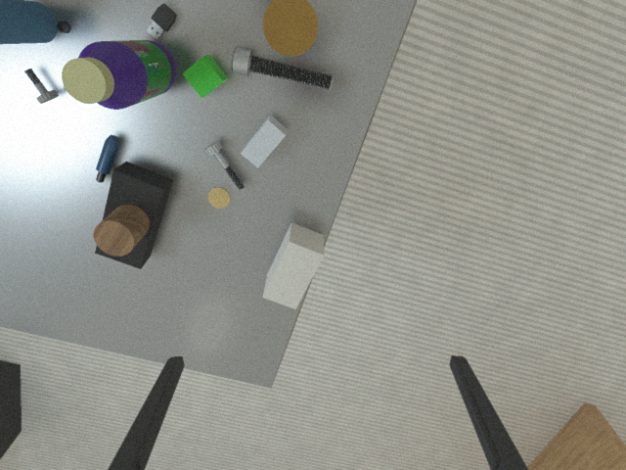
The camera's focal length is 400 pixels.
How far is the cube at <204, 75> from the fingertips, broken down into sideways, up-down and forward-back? Left 10.3 centimetres / up 5.5 centimetres / forward 29.9 centimetres.
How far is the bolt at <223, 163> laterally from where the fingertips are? Left 9.7 centimetres.
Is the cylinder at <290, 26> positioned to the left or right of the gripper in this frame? Left.
